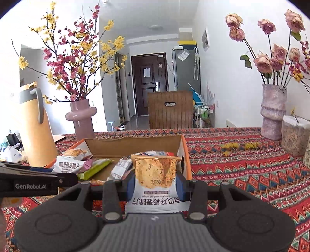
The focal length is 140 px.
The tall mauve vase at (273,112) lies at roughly 0.434 meters from the camera.
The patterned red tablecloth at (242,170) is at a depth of 0.316 meters.
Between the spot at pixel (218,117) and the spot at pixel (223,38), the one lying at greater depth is the spot at pixel (218,117).
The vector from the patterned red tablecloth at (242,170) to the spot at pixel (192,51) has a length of 3.017 meters.
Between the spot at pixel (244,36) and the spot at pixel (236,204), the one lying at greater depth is the spot at pixel (244,36).
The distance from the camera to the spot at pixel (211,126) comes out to 2.075 meters.
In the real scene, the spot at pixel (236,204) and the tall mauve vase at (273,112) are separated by 0.597 meters, point to point.
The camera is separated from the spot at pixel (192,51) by 2.547 meters.
